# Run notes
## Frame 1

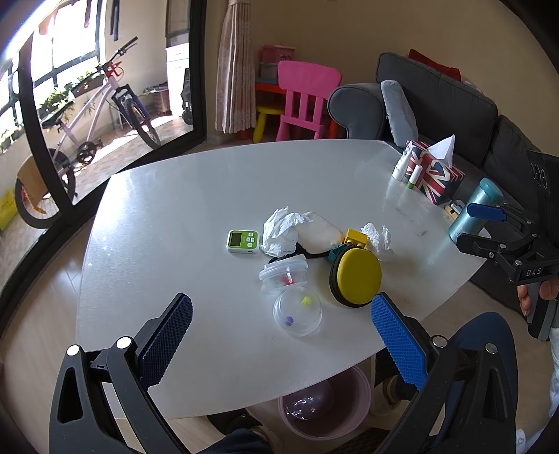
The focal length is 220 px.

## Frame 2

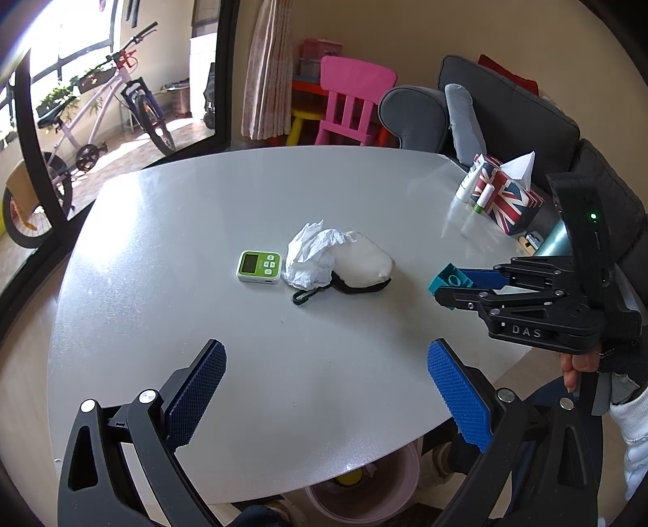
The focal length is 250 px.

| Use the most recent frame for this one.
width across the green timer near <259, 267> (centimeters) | 4.5 |
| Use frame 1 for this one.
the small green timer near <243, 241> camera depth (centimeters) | 31.1 |
